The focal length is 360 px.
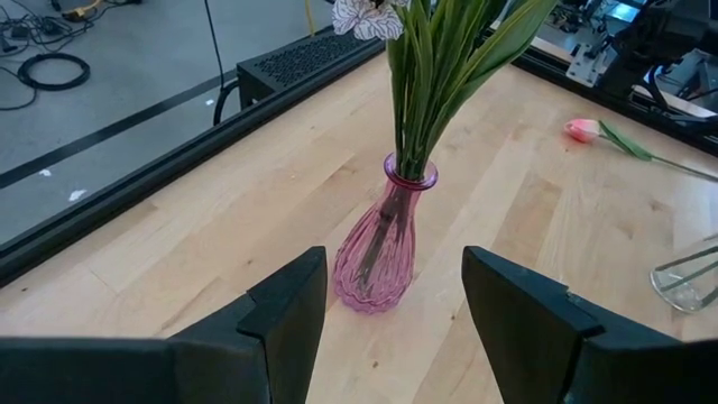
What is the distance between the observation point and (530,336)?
0.235 feet

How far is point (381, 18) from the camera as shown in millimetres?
151

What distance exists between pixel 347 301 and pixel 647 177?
499 mm

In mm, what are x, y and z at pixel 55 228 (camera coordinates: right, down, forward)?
(-266, 20, 311)

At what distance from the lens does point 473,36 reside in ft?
0.561

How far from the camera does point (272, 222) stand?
369 mm

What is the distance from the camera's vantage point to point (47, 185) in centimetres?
141.1

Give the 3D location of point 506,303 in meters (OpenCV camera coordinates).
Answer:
(0.032, 0.022, 0.080)

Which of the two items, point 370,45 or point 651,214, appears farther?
point 370,45

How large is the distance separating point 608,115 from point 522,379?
0.715m

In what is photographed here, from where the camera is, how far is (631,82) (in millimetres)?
610

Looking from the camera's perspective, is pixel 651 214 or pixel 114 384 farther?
pixel 651 214

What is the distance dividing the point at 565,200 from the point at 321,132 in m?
0.329

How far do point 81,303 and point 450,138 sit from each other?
45.0cm

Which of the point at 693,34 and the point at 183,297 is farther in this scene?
the point at 693,34

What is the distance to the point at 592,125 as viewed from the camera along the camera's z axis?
22.76 inches

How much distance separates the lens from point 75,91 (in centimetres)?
178.2
